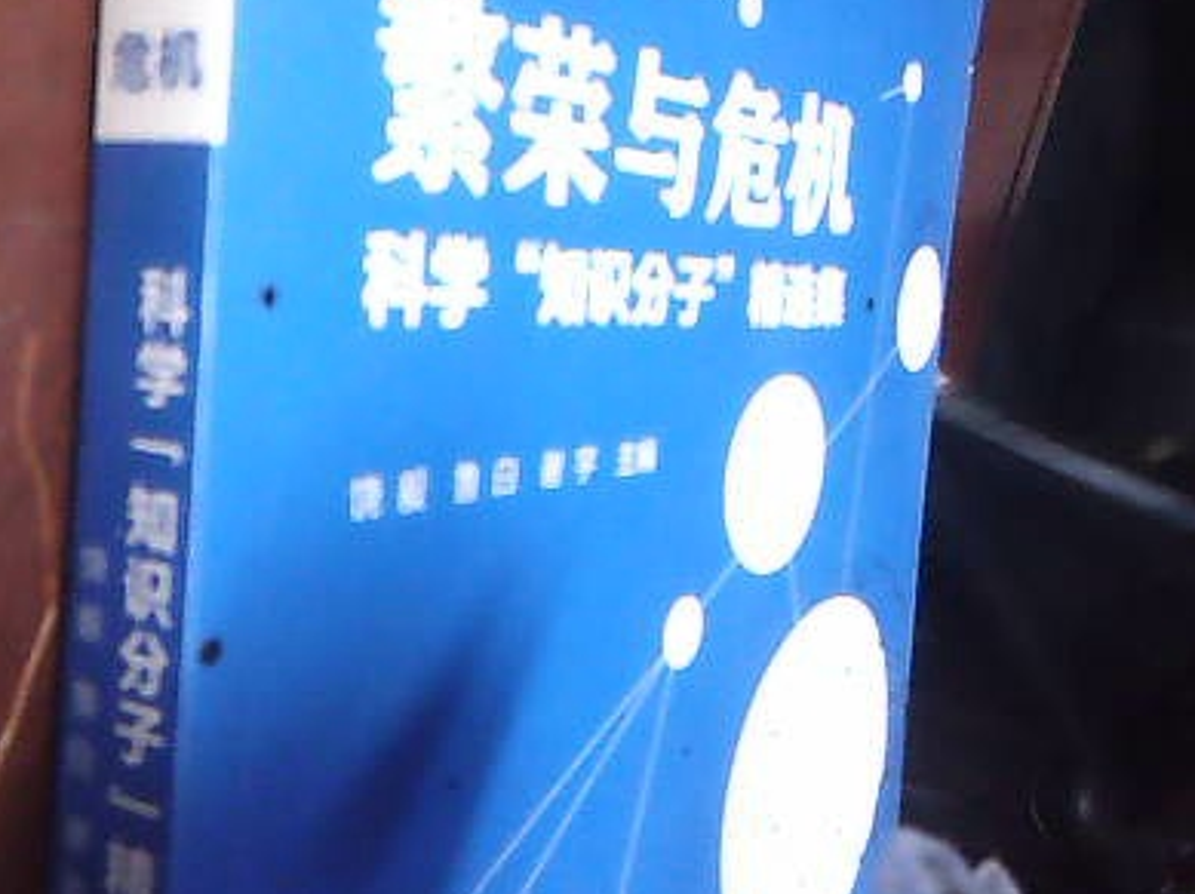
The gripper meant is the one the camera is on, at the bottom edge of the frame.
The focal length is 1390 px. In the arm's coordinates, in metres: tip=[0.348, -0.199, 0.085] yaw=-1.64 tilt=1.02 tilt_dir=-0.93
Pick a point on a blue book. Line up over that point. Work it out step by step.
Blue book: at (539, 32)
Spot straight below the gripper: (122, 813)
Gap right in the image ≈ 0.037 m
Gap up in the image ≈ 0.072 m
Image right, in the arm's axes = (cos(yaw), sin(yaw)) = (cos(-1.64), sin(-1.64)) = (-0.069, -0.998)
Image up, in the arm's axes = (-sin(yaw), cos(yaw)) = (0.998, -0.069)
Move = gap right · image right + gap up · image up = 0.037 · (-0.069, -0.998) + 0.072 · (0.998, -0.069) = (0.069, -0.042) m
Target = tip + move = (0.348, -0.199) + (0.069, -0.042) = (0.417, -0.241) m
Length of the move = √(0.069² + (-0.042)²) = 0.081 m
Lined up to begin with (within 0.02 m)? 0.081 ≥ 0.02, so no
